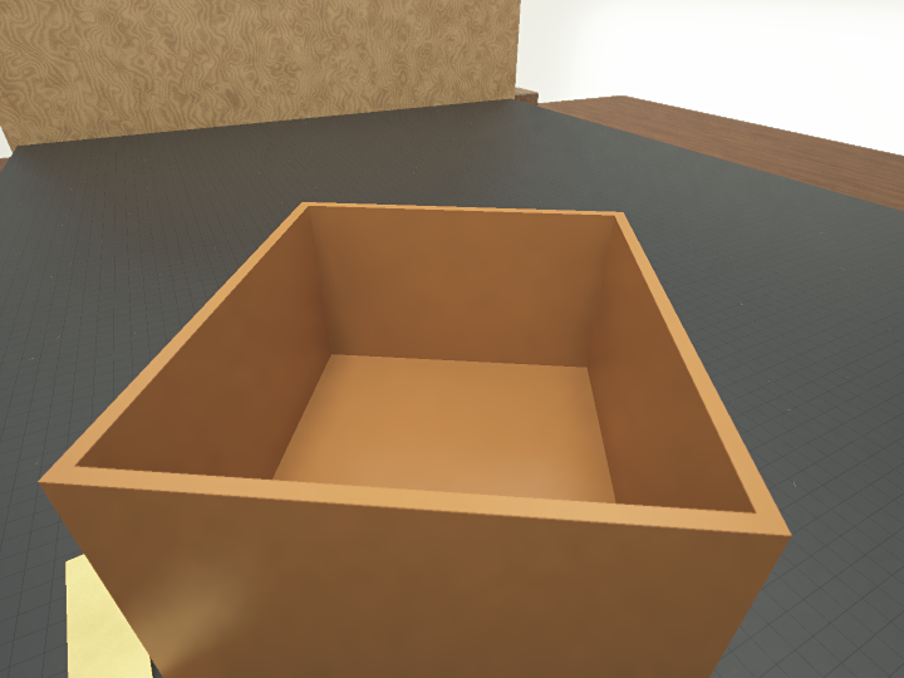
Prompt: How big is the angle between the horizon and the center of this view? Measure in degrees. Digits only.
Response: 34

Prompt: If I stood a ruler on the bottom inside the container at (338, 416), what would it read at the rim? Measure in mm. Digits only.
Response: 123

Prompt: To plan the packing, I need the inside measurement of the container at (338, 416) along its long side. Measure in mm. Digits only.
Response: 233

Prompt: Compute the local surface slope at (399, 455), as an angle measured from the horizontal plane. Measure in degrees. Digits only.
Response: 0

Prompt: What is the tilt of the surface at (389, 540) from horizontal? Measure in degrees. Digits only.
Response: 90

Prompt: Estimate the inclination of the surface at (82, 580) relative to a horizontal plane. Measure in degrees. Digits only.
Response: 0

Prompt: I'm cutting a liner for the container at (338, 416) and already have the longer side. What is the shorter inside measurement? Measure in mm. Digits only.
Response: 203

